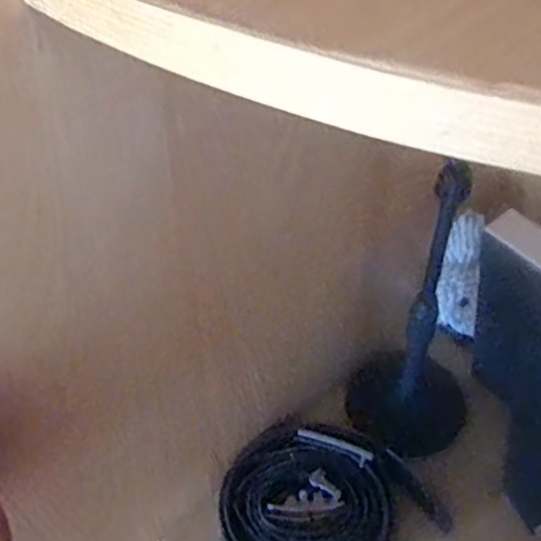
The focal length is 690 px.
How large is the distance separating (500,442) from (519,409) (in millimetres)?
34

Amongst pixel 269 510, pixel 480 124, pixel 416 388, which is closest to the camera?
pixel 480 124

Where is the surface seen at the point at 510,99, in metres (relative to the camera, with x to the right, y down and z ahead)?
(0.058, -0.041, 0.167)

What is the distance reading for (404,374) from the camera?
0.614 m

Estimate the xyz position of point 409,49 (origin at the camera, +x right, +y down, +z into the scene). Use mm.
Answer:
(91, -144, 447)

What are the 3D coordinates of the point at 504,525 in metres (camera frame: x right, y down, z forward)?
(0.195, 0.212, 0.580)

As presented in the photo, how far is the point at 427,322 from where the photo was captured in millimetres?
572

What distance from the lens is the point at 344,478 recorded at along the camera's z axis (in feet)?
1.895

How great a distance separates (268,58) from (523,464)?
0.529m

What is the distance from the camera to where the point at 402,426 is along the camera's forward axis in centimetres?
60.7

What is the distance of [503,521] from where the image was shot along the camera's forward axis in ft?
1.910

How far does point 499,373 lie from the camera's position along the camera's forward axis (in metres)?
0.642

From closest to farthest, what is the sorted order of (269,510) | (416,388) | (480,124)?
1. (480,124)
2. (269,510)
3. (416,388)

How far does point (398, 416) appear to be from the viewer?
0.609m

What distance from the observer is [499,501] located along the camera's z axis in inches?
23.41

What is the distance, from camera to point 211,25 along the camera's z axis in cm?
19.4

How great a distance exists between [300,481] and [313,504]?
0.85 inches

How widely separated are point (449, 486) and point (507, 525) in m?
0.054

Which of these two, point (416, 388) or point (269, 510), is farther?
point (416, 388)

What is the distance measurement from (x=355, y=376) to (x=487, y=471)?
5.57 inches

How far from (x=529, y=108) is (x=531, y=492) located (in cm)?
51.4
